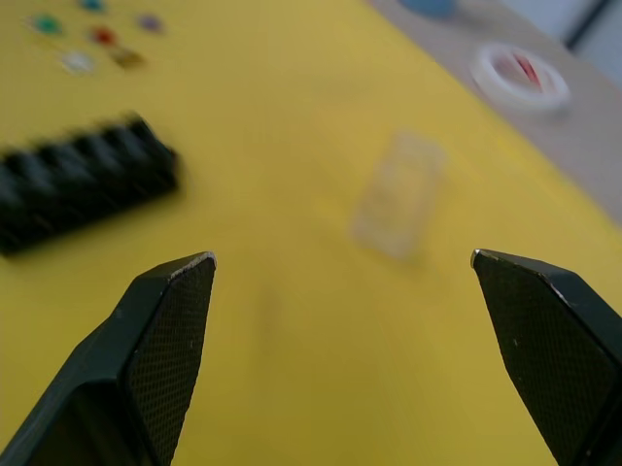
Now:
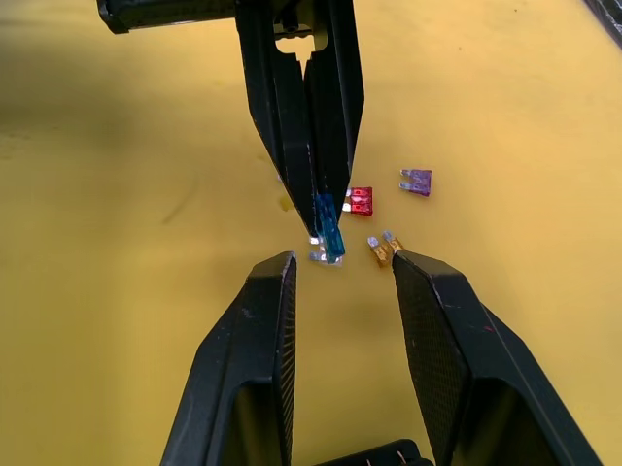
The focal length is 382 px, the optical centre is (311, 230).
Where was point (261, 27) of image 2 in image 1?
moved
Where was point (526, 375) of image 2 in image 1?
on the gripper
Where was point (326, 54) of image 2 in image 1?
moved
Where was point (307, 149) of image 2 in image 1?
moved
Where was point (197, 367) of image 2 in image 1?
on the gripper
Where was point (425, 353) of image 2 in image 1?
on the gripper
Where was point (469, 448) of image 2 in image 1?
on the gripper
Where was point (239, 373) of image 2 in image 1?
on the gripper
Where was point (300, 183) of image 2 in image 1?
moved
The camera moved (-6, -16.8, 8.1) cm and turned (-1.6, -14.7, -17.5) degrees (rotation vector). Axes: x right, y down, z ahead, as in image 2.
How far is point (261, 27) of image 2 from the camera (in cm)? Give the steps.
Match in image 1: it moved, so can't triangulate
Estimated depth ≈ 10.6 cm
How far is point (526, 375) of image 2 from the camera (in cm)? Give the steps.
Match in image 1: it moves with the camera, so can't triangulate
Estimated depth ≈ 6.1 cm
